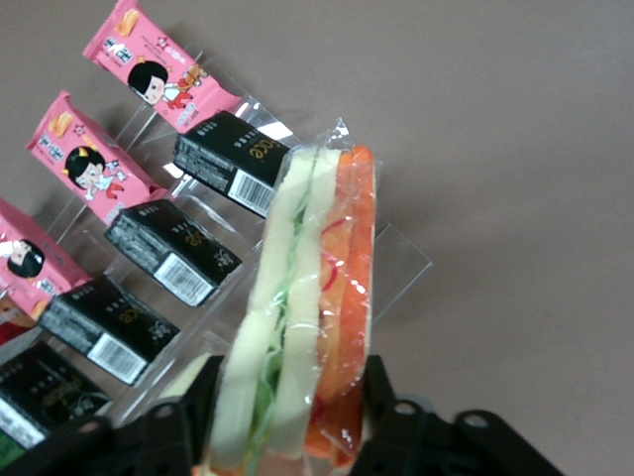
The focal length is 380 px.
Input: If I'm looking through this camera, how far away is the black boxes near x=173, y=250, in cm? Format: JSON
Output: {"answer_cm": 22.7}
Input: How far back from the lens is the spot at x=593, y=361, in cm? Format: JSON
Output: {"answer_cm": 37.3}
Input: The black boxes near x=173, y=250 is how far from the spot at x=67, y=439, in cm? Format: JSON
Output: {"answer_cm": 14.3}
